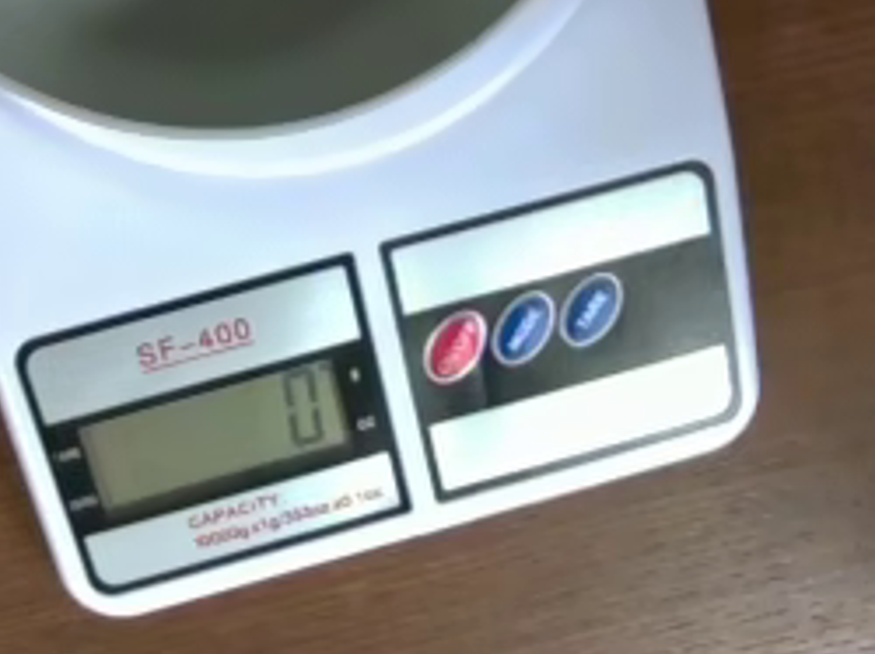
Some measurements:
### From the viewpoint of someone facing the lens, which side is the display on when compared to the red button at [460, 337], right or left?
Right.

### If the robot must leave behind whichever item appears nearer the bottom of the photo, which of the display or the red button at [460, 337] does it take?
The red button.

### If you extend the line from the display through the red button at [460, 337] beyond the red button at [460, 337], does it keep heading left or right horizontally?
Right.

